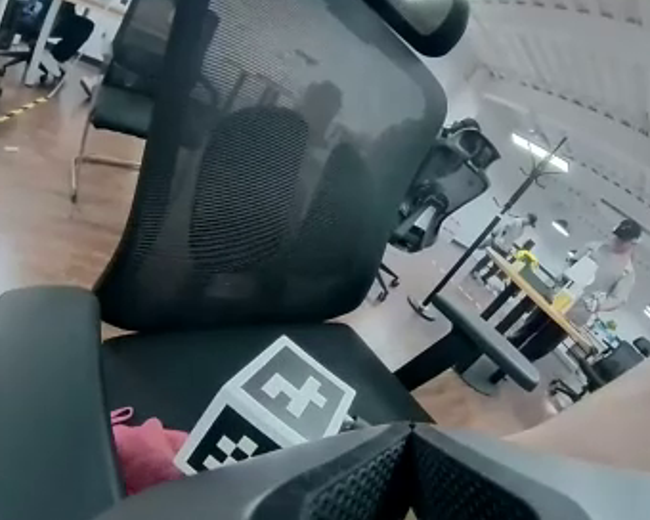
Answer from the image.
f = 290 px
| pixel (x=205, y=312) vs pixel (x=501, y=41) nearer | Pixel (x=205, y=312). |
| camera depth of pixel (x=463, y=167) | 4.7 feet. |
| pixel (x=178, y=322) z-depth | 1.3 feet. |
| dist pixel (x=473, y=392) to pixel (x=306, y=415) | 5.7 feet. |
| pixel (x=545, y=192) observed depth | 12.4 feet. |
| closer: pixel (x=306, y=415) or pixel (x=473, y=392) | Pixel (x=306, y=415). |
